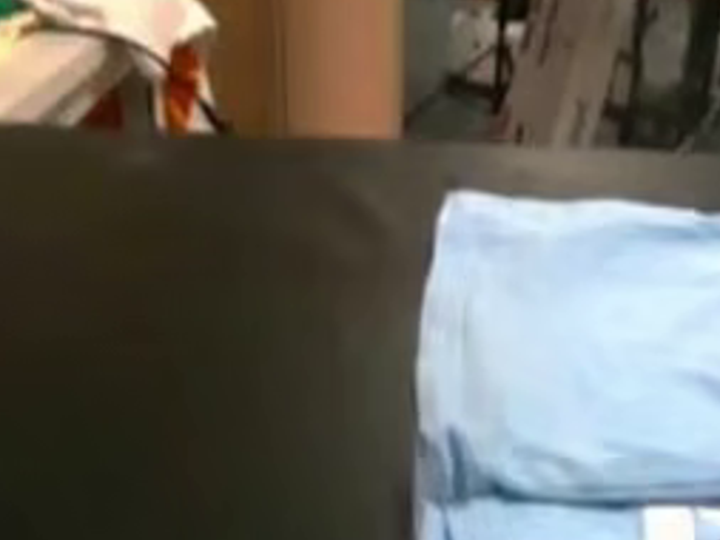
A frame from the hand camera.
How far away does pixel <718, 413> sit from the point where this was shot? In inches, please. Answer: Depth: 12.3 in.
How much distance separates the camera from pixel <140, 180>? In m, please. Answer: Depth: 0.527 m.
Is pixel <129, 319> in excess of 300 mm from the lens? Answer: Yes
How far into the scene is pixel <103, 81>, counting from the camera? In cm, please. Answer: Roughly 87.1 cm from the viewpoint.
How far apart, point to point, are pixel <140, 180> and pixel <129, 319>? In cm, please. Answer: It's about 15.9 cm.
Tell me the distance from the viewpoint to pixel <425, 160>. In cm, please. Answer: Roughly 56.1 cm.
